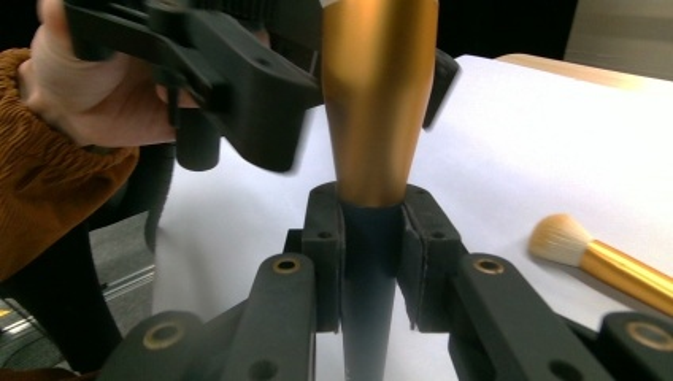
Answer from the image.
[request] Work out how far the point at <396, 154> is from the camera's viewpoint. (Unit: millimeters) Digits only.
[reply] 74
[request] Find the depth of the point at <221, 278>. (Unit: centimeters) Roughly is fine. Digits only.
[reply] 26
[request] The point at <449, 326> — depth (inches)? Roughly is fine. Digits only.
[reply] 3
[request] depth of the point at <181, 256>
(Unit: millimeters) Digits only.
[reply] 286
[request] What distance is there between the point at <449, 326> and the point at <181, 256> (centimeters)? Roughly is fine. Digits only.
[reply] 26
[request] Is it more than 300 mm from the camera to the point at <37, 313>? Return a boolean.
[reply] True
